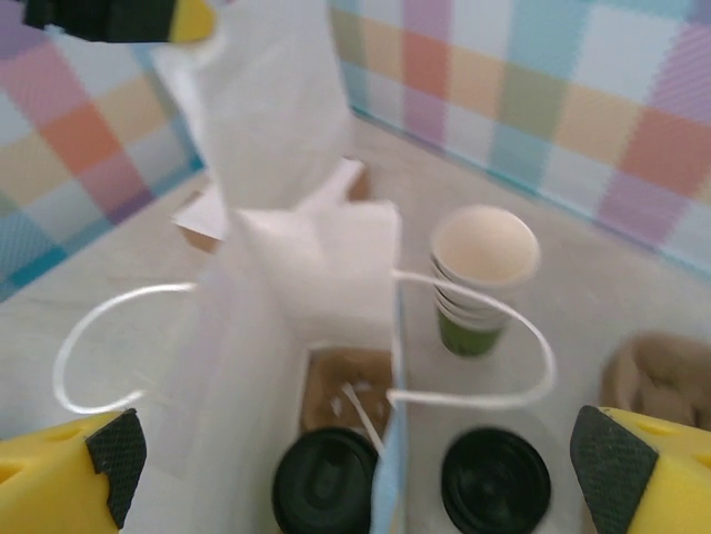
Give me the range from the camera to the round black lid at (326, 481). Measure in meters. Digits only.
0.322
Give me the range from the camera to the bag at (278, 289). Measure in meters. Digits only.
0.374
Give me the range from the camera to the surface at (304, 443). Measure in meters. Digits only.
0.342
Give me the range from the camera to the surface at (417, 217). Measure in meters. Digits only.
0.640
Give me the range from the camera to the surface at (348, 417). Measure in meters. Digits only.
0.469
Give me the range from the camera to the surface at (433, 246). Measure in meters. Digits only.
0.384
